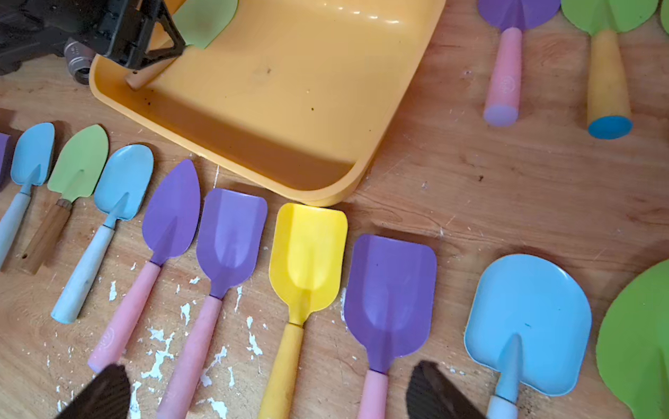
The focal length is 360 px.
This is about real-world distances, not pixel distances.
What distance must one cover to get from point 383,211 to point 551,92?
0.183 metres

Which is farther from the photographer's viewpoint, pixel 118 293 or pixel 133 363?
pixel 118 293

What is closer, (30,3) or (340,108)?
(30,3)

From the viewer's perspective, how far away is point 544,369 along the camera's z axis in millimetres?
301

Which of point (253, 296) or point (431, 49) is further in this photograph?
point (431, 49)

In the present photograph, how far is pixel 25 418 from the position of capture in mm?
343

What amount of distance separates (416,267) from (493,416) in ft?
0.347

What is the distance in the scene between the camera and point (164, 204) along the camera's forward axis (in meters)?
0.379

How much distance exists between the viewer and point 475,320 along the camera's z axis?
1.021ft

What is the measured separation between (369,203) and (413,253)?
0.200ft

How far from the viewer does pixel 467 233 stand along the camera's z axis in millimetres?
339

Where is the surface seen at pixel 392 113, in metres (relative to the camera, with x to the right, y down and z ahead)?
(0.045, -0.074, 0.302)

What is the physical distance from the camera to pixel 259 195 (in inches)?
14.77

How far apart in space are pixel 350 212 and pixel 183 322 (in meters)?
0.198

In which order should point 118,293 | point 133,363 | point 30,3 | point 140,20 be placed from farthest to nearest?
point 118,293
point 133,363
point 140,20
point 30,3

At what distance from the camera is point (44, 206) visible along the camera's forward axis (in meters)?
0.415

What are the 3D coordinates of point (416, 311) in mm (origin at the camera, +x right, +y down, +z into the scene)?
(63, 76, 318)

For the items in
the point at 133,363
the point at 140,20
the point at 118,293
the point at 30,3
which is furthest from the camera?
the point at 118,293

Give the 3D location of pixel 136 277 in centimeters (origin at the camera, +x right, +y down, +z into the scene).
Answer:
(-22.0, 7.0, 36.9)

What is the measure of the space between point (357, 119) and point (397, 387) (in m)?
0.234

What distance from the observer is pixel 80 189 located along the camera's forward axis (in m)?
0.409

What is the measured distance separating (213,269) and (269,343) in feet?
0.285

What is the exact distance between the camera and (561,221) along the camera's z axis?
33.2 cm
